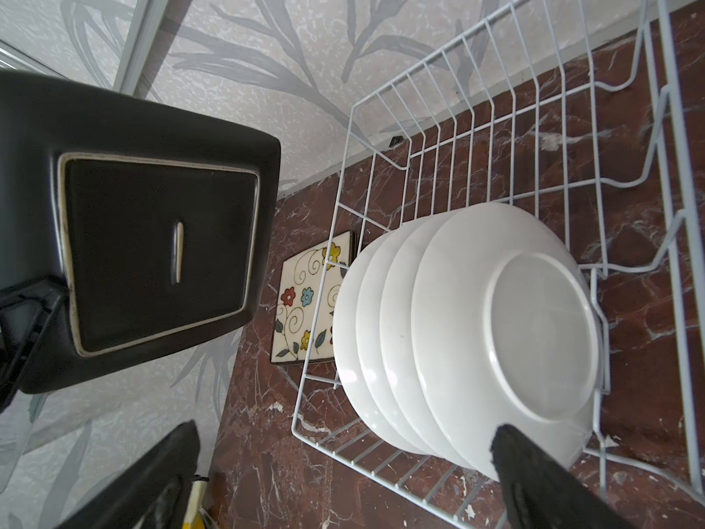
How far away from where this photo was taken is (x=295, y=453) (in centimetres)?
49.4

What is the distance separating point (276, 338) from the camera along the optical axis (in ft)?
1.931

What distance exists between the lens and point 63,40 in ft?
1.632

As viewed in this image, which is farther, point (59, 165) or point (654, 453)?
point (654, 453)

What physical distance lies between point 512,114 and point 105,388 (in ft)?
2.836

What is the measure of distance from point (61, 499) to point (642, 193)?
0.983 meters

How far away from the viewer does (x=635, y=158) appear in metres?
0.302

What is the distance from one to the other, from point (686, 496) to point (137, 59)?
787mm

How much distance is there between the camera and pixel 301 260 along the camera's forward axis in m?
0.616

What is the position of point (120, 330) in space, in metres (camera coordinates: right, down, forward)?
(-0.177, 0.047, 0.219)

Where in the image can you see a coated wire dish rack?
(684,192)

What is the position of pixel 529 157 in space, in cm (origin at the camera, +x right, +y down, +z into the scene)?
(21.5, -12.2, 37.3)

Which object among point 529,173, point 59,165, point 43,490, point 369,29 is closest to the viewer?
point 59,165

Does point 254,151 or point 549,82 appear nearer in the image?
point 254,151

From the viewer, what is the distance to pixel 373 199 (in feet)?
1.811

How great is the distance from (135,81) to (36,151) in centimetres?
47.8

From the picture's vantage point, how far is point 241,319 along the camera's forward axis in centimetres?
30.8

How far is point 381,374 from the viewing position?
0.732ft
